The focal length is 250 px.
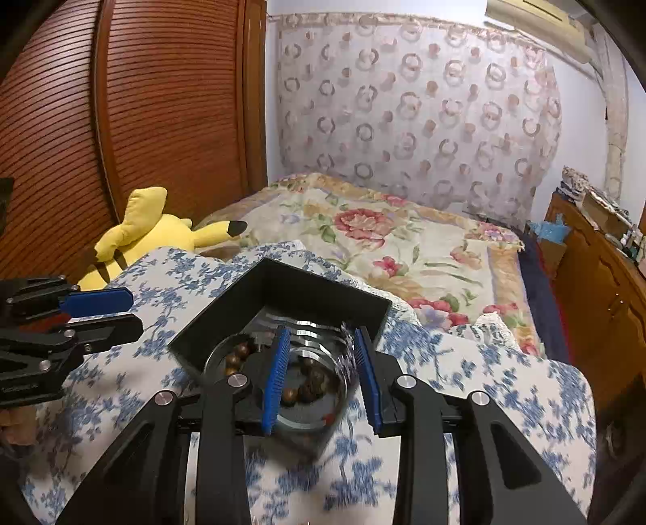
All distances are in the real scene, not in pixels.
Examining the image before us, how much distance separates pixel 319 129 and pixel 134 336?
6.842 feet

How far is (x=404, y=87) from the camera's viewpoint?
4.472 feet

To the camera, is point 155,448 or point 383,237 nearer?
point 155,448

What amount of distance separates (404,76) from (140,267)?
1.936m

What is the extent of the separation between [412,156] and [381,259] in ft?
4.219

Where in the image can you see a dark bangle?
(282, 420)

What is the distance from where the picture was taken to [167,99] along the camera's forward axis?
61.3cm

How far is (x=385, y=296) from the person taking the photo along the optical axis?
2.137ft

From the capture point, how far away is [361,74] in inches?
55.60

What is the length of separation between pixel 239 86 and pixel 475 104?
154.1 cm

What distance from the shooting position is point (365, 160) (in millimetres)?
1827

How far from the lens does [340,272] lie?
67.5 centimetres

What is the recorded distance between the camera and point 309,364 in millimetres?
199

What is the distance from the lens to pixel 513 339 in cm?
51.4

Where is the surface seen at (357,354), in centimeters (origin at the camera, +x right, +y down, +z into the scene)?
(1.6, 3.6, 10.5)

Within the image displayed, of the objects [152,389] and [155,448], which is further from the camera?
[152,389]

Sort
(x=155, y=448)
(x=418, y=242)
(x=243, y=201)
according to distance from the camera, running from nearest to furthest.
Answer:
1. (x=155, y=448)
2. (x=418, y=242)
3. (x=243, y=201)

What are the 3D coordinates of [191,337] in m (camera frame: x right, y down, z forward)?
(-0.103, 0.051, 0.172)
